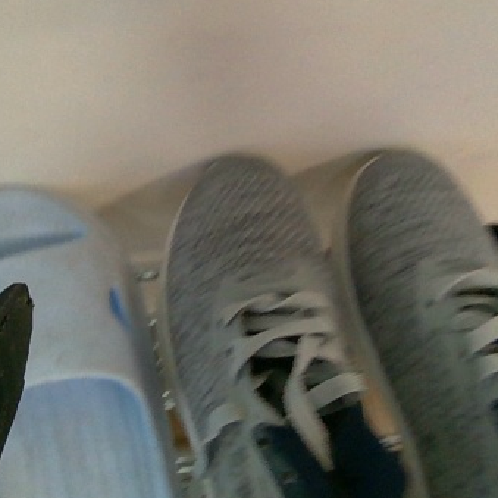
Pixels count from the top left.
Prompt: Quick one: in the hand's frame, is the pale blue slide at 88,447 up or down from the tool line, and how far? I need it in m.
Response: down 0.179

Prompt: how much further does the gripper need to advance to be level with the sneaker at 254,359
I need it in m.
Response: 0.093

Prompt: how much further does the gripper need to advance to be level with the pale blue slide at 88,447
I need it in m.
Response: 0.097

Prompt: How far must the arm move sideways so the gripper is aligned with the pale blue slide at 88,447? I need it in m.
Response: left 0.074

